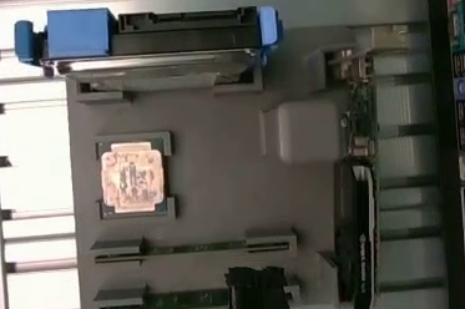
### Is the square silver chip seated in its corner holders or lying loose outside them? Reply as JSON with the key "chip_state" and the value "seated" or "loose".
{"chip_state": "seated"}

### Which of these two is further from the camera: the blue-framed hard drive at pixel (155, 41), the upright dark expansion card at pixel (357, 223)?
the upright dark expansion card

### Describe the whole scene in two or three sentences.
A dark grey fixture holds several computer parts, including a silver processor chip, a drive with blue ends, thin green memory-like sticks and a dark card on the right side. The fixture rests on a pale surface with evenly spaced slats. A black object, probably part of the gripper, pokes in at the bottom edge.

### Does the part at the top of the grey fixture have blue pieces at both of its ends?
Yes, both ends are blue.

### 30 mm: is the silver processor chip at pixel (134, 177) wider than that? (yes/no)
yes

